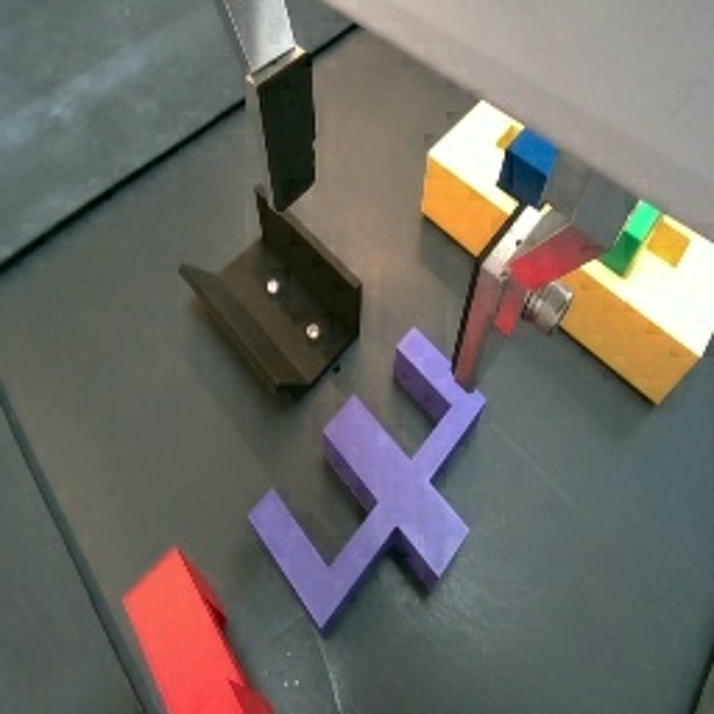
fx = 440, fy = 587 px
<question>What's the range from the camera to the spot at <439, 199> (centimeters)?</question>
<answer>Around 39.1 cm.</answer>
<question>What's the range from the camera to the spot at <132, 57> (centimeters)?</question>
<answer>Around 43.1 cm.</answer>
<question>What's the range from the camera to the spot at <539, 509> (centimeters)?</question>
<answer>Around 29.8 cm.</answer>
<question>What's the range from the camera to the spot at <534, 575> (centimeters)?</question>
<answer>Around 27.9 cm.</answer>
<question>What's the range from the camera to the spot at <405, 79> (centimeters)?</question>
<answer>Around 51.7 cm.</answer>
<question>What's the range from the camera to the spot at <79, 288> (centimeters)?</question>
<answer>Around 38.3 cm.</answer>
